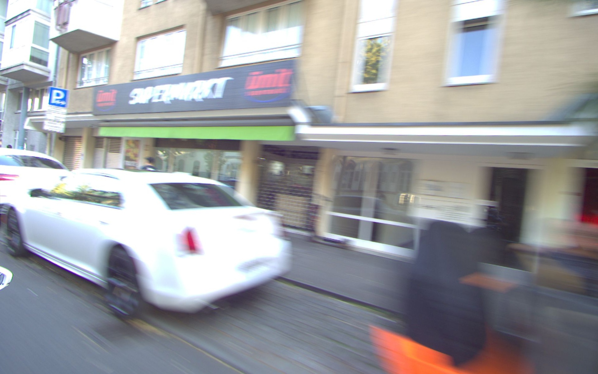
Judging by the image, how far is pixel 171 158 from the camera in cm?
1116

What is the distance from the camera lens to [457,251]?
93.7 inches

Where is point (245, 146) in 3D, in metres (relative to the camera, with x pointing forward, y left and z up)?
(9.19, 1.63, 1.40)

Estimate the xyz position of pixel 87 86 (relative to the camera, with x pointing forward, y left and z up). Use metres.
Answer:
(14.69, 10.18, 5.01)

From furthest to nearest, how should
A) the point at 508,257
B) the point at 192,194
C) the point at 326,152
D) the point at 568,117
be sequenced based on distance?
the point at 508,257 → the point at 326,152 → the point at 192,194 → the point at 568,117

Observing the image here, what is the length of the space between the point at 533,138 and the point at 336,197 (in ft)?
15.0

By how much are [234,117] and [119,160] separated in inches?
325

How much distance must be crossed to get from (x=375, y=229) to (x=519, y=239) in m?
4.40

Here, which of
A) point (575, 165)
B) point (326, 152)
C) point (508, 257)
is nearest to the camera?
point (575, 165)

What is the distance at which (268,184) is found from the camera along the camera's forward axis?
918cm

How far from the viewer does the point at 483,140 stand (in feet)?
16.6

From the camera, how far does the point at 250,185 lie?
361 inches

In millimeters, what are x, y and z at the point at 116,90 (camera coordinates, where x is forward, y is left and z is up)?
(10607, 6360, 3493)

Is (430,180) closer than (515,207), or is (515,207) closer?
(430,180)

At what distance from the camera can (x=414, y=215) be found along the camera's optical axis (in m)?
8.18

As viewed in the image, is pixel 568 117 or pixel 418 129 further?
pixel 418 129

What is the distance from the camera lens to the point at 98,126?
11.8m

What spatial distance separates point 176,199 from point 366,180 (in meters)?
6.87

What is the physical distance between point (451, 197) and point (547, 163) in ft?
5.52

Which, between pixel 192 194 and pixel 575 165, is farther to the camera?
pixel 575 165

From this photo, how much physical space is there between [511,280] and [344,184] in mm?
4403

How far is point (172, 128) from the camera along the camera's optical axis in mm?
9429

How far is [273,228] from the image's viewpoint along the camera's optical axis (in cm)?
398
